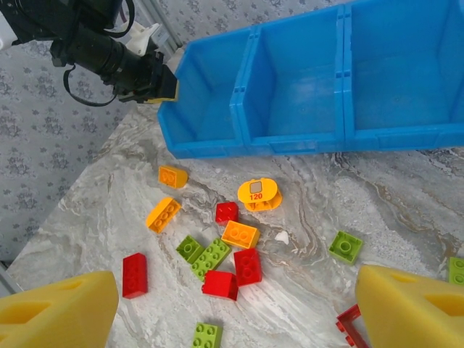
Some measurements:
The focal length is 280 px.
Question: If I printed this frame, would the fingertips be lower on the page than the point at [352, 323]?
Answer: No.

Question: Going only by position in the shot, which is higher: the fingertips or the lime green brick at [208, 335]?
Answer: In the shot, the fingertips appear higher than the lime green brick at [208, 335].

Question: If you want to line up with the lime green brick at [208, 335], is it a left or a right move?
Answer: Left, no doubt.

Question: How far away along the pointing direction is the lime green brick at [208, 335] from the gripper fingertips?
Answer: Estimated 16.7 cm.

